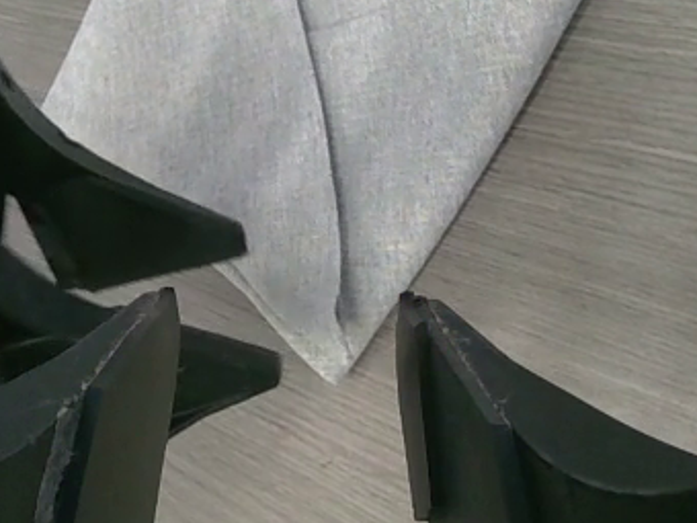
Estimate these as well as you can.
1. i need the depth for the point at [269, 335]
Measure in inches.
14.7
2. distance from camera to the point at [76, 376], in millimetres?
101
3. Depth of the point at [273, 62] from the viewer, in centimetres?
37.1
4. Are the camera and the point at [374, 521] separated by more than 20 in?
no
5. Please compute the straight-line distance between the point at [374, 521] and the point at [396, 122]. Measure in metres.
0.169
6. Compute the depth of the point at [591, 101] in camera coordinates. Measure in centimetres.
30.2
